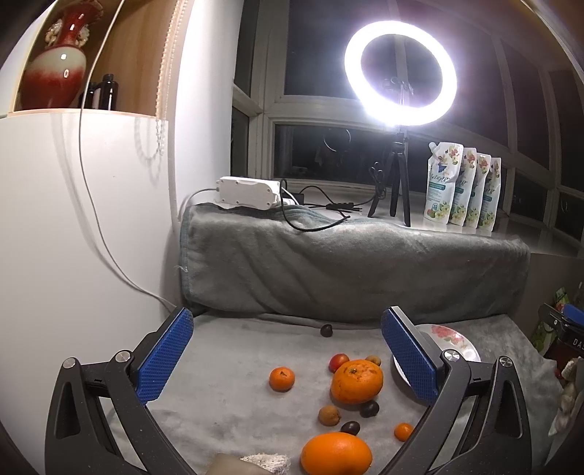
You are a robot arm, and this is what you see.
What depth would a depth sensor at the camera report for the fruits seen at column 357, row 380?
241 mm
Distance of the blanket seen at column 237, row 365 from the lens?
320 mm
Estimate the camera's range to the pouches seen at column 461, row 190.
475 mm
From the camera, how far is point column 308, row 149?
1089 mm
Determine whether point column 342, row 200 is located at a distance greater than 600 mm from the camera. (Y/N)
Y
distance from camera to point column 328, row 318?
423 mm
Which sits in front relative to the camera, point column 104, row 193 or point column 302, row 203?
point column 104, row 193
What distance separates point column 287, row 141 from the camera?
1079 mm
